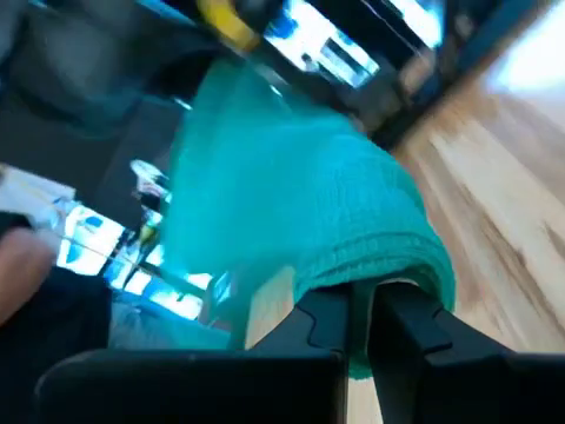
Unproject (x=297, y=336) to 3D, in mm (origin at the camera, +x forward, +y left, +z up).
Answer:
(64, -3, -21)

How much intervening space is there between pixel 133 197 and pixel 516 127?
357.1cm

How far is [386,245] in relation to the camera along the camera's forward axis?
0.285ft

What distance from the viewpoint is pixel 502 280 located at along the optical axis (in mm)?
306

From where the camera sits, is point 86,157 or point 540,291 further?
point 86,157

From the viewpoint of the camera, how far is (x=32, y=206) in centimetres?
360.2

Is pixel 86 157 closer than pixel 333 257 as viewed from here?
No

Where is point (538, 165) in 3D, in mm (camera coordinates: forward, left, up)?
(333, -238, 43)

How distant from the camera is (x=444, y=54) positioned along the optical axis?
48.7 cm

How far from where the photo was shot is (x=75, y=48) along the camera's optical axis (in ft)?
0.736

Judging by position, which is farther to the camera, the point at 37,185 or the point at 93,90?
the point at 37,185

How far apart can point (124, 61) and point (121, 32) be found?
0.015 m

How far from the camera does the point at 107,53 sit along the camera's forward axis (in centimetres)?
21.7

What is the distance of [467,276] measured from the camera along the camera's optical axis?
13.33 inches

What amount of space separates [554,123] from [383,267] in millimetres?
364

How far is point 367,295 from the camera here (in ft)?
0.284

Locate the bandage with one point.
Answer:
(299, 200)

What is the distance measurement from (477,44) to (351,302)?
53.8 cm
